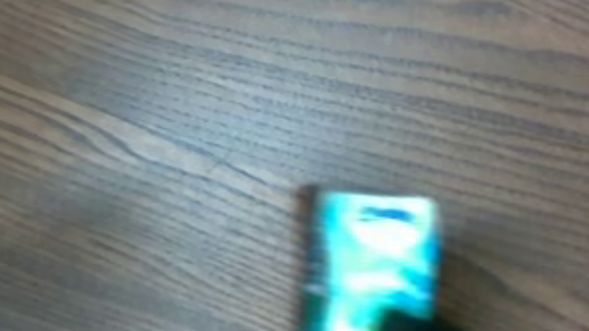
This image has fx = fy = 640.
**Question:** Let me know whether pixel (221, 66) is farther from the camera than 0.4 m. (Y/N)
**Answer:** N

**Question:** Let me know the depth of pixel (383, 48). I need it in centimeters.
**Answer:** In camera coordinates, pixel (383, 48) has a depth of 32.1 cm.

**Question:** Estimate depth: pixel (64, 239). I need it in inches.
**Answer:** Looking through the camera, pixel (64, 239) is about 10.8 in away.

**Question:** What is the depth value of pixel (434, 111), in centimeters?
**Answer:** Along the camera's viewing axis, pixel (434, 111) is 33.1 cm out.

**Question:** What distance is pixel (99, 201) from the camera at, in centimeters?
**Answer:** The z-distance from the camera to pixel (99, 201) is 27.8 cm.

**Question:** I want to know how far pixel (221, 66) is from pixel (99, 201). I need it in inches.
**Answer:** Straight-line distance, pixel (221, 66) to pixel (99, 201): 3.3 in.

